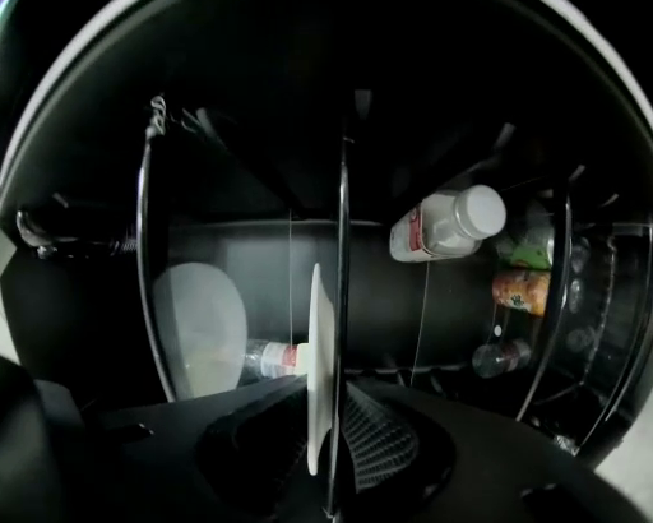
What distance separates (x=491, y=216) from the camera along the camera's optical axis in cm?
11.5

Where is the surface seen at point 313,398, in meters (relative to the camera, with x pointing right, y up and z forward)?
(-0.007, -0.073, 0.088)

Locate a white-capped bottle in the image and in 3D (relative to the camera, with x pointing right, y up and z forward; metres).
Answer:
(447, 226), at (0.100, 0.031, 0.145)

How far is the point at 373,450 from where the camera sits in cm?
6.3

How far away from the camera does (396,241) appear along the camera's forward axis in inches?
10.10

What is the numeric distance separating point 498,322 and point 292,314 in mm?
415

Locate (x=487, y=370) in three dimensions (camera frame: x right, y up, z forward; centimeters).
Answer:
(31.2, -20.4, 26.9)

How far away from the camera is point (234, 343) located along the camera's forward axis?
12.89 inches

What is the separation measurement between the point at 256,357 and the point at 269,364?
3.0 centimetres

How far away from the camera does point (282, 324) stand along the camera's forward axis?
0.329m

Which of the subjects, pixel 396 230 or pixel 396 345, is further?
pixel 396 345

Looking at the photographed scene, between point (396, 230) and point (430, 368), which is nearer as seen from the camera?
point (396, 230)

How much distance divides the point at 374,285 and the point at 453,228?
0.190 metres

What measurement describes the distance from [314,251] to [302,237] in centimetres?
3.0

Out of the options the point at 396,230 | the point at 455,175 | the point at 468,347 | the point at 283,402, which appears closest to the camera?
the point at 283,402

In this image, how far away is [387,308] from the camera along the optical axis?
31.7 cm

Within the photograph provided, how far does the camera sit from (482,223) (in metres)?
0.116

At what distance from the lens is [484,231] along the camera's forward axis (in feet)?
0.383
